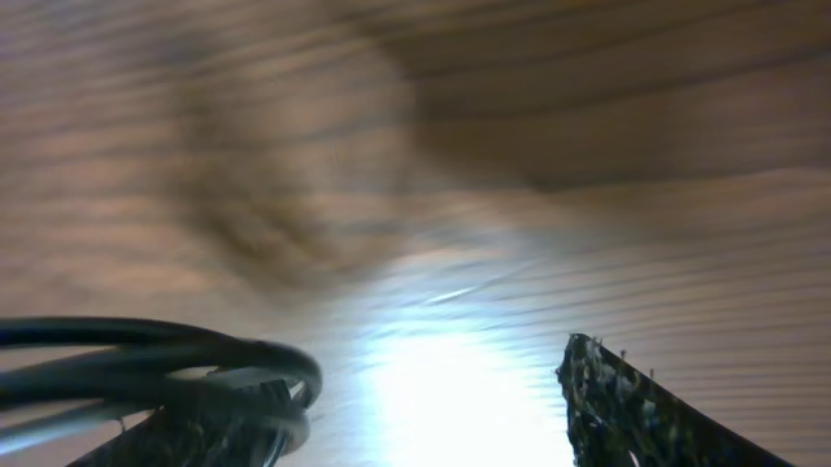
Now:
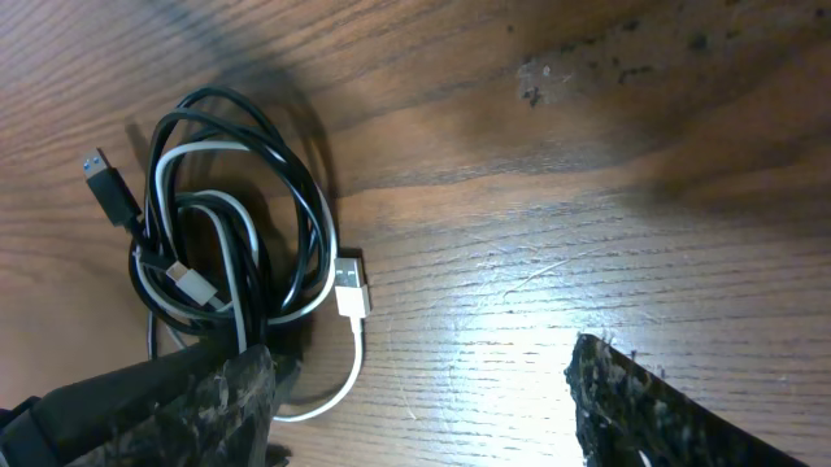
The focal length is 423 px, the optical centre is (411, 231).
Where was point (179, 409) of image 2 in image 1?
on the gripper
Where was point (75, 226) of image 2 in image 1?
[63, 223]
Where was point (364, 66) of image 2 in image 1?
[638, 32]
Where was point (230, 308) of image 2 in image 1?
moved
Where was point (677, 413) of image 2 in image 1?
on the gripper
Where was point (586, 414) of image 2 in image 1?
on the gripper
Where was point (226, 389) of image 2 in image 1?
on the gripper
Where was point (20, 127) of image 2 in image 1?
out of view
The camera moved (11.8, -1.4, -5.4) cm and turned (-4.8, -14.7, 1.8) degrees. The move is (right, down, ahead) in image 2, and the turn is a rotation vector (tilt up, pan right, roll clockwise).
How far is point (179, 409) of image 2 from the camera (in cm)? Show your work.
Same point in image 1: it moves with the camera, so can't triangulate
Depth ≈ 6.5 cm
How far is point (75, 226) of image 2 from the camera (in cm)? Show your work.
Same point in image 1: (63, 223)
Lens distortion: small
Corrected for the turn = (63, 223) rotated by (4.8, 14.7, -1.8) degrees = (215, 199)
Parallax in x = 215 - 75 = 140 px
Pixels from centre = 215 - 411 = -196 px
Depth = (focal length × move right - pixels from centre × move ahead) / parallax = (423 × 11.8 - (-196) × (-5.4)) / 140 = (4991.4 - 1058.4) / 140 = 3933 / 140 = 28.1 cm
